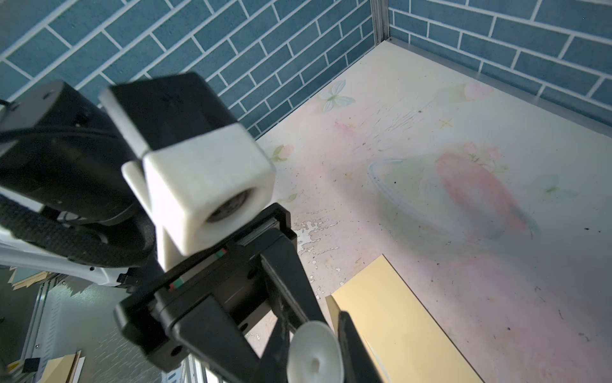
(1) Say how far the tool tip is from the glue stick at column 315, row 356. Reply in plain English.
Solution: The distance from the fingertips to the glue stick at column 315, row 356 is 15 mm.
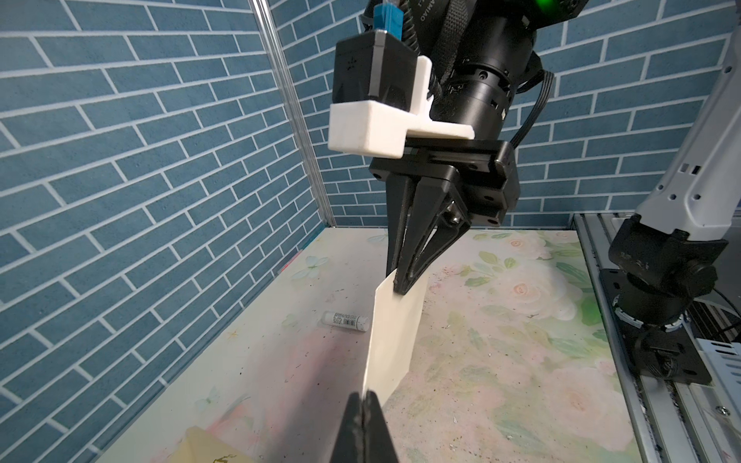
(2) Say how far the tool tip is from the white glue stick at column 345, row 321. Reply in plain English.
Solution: The distance from the fingertips to the white glue stick at column 345, row 321 is 426 mm.
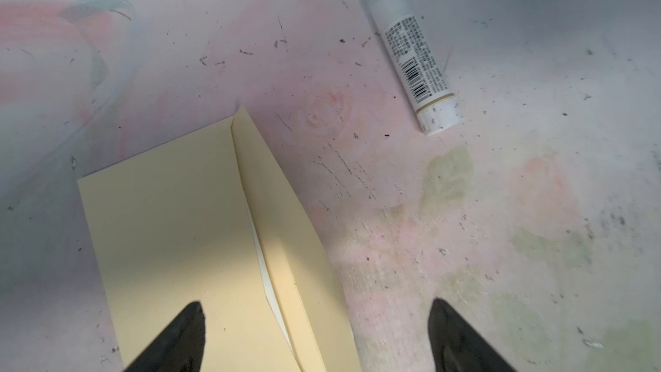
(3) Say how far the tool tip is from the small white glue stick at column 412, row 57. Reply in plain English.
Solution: The distance from the fingertips to the small white glue stick at column 412, row 57 is 148 mm.
